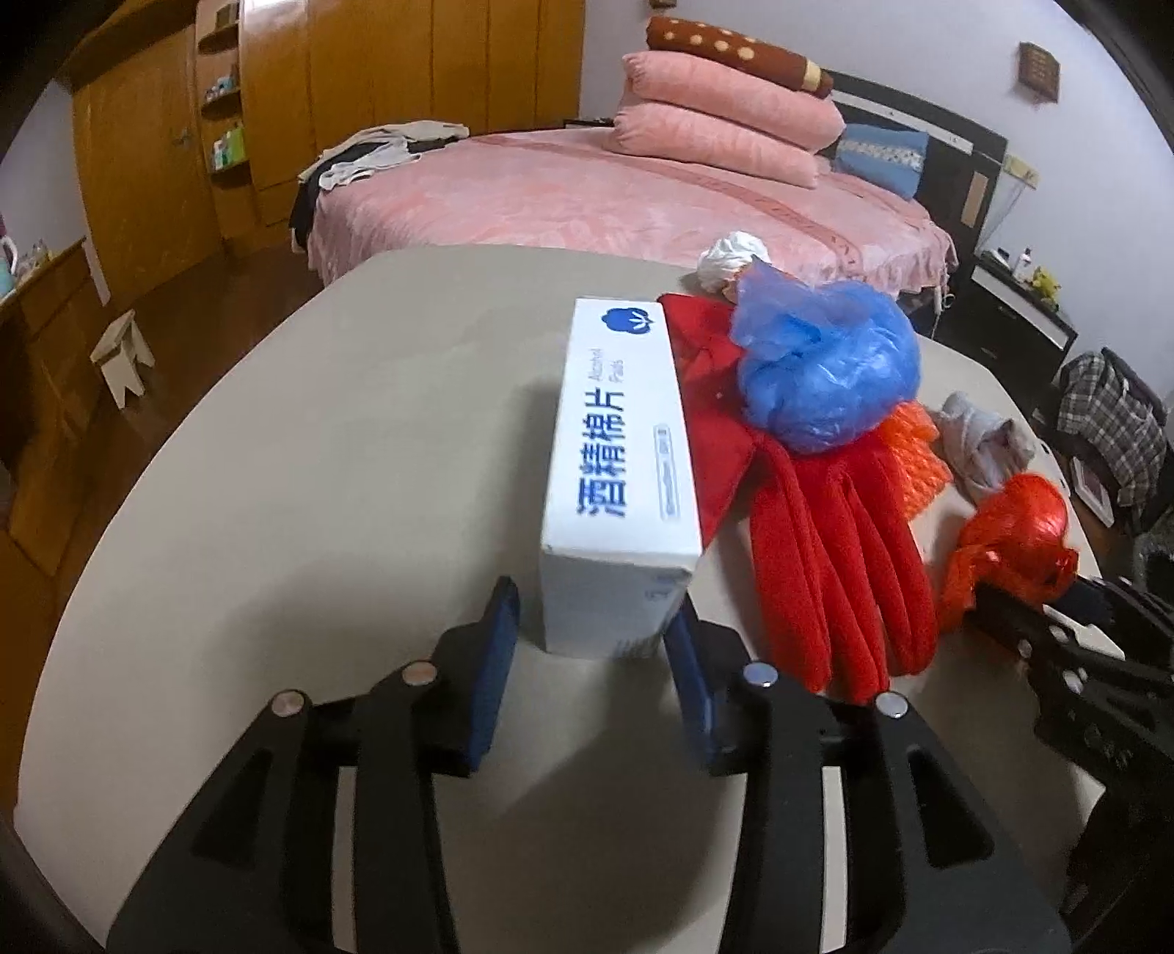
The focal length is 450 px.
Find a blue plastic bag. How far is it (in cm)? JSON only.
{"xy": [829, 362], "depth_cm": 12.6}
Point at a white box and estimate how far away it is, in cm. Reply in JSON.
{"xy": [621, 531], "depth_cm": 8.5}
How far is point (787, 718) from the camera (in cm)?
6.5
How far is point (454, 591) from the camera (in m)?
0.133
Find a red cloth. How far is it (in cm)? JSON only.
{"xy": [841, 577], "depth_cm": 12.3}
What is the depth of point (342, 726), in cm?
6.6
